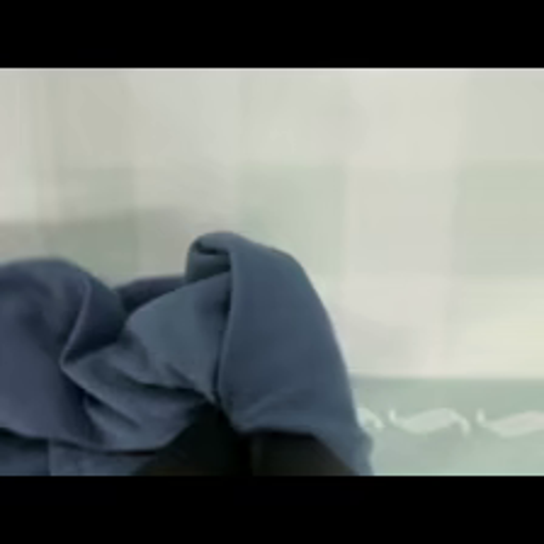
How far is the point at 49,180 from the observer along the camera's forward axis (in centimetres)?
22.5

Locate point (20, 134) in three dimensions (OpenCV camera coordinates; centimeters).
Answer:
(-8.5, -6.6, 22.0)

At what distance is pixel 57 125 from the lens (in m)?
0.218

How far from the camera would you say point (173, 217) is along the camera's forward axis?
227 mm

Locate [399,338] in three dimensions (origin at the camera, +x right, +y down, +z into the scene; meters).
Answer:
(0.069, 0.016, 0.236)

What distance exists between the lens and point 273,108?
0.694 ft

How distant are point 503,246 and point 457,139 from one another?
0.047 m

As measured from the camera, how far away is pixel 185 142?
217mm

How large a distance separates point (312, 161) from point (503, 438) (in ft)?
0.484

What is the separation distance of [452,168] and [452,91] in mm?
28

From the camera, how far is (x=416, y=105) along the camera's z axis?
0.209 metres

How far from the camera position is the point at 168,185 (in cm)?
22.3

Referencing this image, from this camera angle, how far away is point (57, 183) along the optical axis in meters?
0.225

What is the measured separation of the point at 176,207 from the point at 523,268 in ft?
0.465

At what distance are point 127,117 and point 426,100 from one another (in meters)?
0.113

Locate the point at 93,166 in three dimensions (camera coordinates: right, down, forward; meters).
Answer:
(-0.057, -0.054, 0.222)

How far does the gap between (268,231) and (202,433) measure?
0.098m

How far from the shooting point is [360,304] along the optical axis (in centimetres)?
23.3
